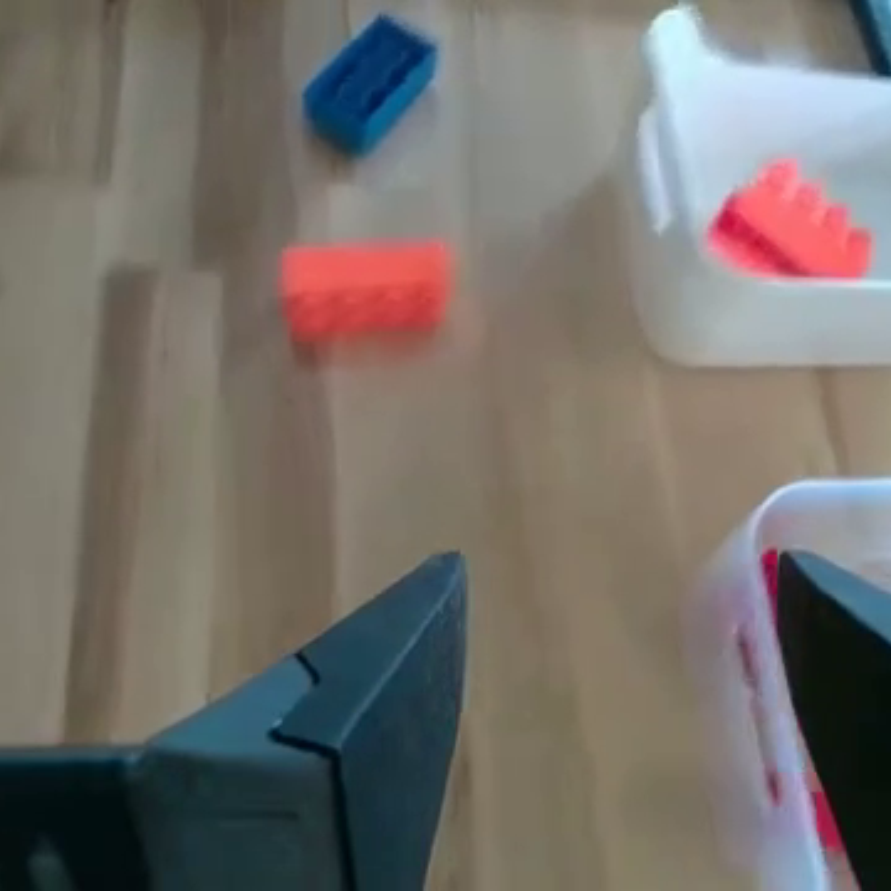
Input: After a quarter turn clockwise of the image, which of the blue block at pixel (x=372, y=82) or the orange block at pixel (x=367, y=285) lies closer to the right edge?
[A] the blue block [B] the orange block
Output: A
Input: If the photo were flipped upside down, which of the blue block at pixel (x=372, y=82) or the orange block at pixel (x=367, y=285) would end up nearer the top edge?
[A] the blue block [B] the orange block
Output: B
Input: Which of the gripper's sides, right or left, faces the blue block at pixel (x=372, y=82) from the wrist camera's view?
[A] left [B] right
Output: A
